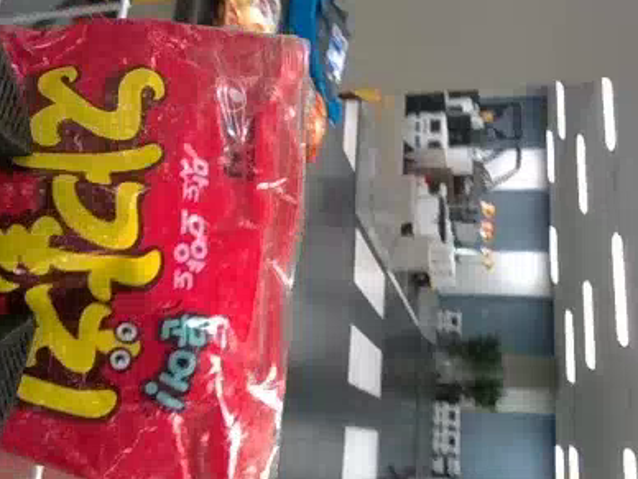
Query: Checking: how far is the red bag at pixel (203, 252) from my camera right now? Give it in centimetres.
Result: 18.2
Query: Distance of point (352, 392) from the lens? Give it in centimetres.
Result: 592.9
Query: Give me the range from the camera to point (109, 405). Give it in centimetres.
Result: 17.1
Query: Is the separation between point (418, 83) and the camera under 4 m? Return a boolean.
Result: True
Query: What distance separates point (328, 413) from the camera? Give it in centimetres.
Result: 514.5
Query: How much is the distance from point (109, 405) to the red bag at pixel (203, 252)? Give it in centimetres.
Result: 4.9
